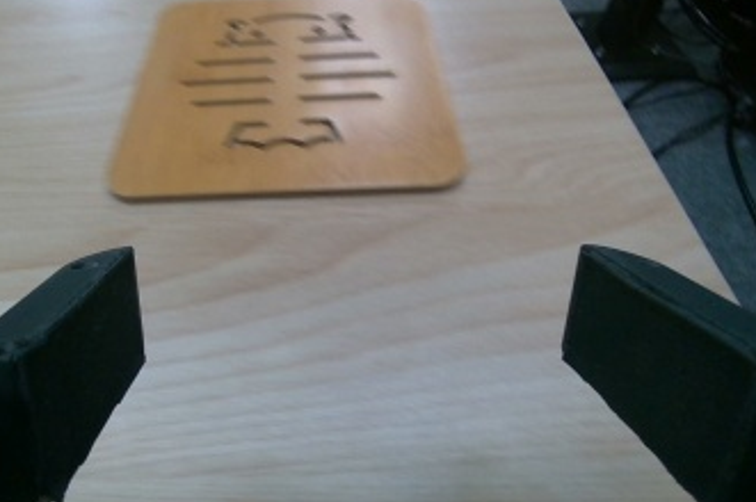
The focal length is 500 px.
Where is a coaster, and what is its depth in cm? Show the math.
Position in the image: (291, 101)
Edges: (133, 100), (441, 90)
Size in pixels = √((441 − 133)² + (100 − 90)²) = 308 px
Physical size ≈ 13.6 cm
Distance = focal length × physical size / size in pixels = 500 × 13.6 / 308 = 22.1 cm
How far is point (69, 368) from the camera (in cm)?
7.1
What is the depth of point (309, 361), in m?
0.150
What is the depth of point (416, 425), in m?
0.138
